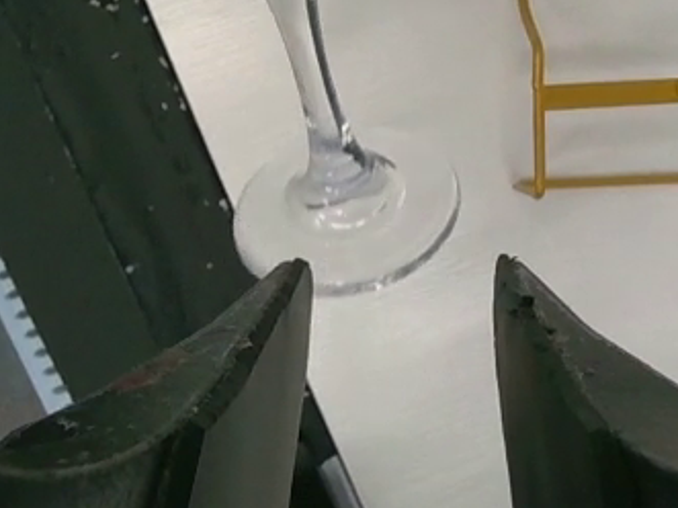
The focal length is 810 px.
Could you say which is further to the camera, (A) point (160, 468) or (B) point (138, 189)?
(B) point (138, 189)

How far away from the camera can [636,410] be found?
0.080 m

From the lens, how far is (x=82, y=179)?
0.414 m

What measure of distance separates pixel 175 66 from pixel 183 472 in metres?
0.359

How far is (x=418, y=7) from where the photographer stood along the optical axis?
1.303 ft

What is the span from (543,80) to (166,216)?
8.14 inches

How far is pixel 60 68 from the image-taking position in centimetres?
40.1

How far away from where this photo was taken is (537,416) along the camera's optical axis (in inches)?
3.85

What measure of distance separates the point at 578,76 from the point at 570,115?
0.021 m

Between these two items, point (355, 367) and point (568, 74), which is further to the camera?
point (355, 367)

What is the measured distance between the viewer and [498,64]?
0.404m

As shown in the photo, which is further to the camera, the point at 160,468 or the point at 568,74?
the point at 568,74

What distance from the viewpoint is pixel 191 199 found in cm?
41.9

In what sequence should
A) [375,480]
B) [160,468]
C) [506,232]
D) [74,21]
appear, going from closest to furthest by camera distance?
[160,468] → [74,21] → [506,232] → [375,480]

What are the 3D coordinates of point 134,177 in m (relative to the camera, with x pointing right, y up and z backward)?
(-0.102, 0.039, -0.415)

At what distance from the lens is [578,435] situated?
7.7 cm

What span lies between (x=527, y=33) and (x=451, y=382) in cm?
19.2

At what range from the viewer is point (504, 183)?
1.376 ft

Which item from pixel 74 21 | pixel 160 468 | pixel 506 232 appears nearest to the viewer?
pixel 160 468

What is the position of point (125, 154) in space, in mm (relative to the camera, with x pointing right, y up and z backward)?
(-106, 50, -412)

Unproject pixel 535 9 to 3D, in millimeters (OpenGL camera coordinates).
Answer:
(101, 126, -397)

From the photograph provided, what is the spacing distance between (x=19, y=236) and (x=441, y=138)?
0.219 meters
